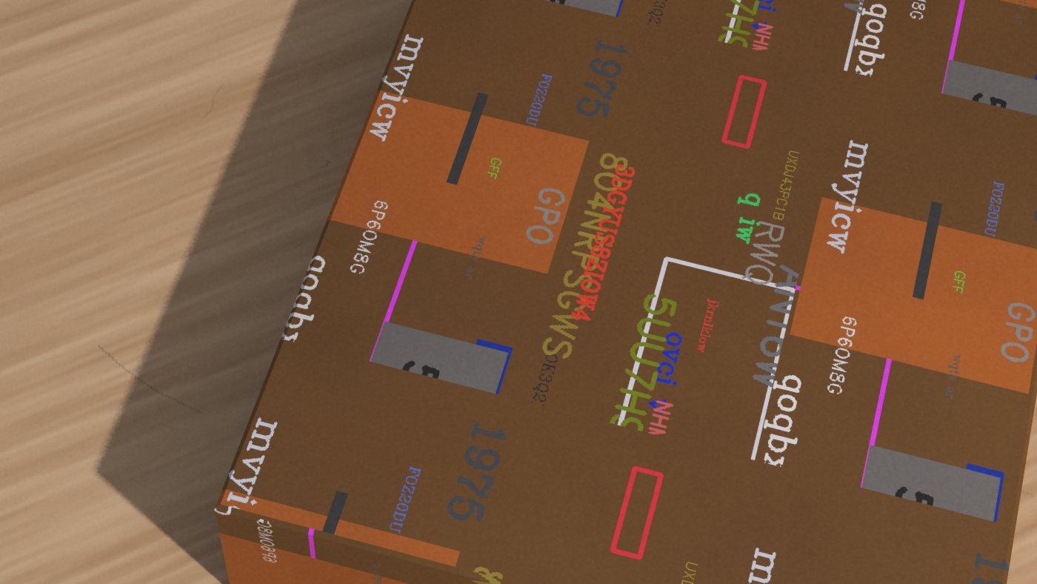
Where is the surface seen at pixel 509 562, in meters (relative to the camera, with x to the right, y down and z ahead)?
(-0.001, 0.043, 0.327)

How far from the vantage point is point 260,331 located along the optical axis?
38.6cm

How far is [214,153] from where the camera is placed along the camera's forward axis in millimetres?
407

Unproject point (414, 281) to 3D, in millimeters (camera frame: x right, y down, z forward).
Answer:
(-18, -2, 353)

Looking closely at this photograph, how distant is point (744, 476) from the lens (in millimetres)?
336

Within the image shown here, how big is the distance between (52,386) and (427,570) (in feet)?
0.299

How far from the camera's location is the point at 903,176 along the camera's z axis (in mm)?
369

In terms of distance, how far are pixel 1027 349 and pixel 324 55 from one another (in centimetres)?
15.5

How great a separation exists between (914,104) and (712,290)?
0.056 meters

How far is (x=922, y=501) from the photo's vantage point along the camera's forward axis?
0.335 m

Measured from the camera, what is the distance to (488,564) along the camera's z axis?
32.6cm

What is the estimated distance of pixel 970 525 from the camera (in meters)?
0.333

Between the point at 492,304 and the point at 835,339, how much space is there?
0.058 m

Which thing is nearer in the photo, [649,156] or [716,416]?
[716,416]

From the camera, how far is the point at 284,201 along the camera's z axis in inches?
15.82

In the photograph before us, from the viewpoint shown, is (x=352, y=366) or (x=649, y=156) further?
(x=649, y=156)

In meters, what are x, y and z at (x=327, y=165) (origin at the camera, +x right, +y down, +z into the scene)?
(-0.037, -0.025, 0.407)

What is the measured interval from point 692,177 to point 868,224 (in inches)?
1.26

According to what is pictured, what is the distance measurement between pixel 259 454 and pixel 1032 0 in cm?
17.1

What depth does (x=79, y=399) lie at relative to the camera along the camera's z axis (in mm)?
377
